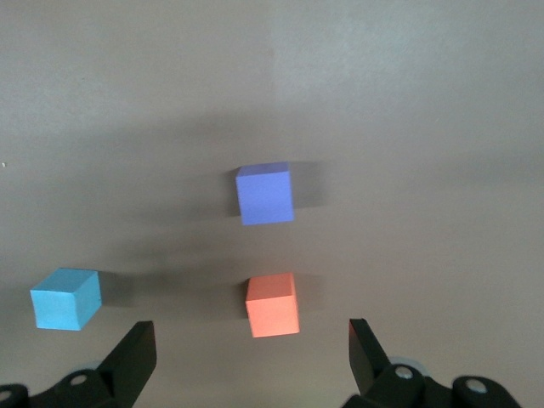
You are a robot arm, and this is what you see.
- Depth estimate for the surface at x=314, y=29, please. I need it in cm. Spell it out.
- thirty-seven centimetres
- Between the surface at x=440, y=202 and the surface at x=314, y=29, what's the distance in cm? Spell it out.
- twenty-seven centimetres
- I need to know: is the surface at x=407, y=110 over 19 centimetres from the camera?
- yes
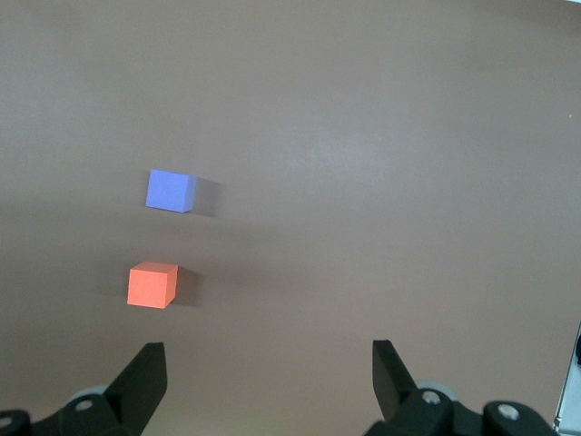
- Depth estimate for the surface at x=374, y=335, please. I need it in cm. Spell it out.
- sixty-six centimetres
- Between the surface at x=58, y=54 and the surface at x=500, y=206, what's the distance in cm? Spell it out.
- eighty-two centimetres
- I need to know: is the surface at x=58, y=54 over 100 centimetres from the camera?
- no
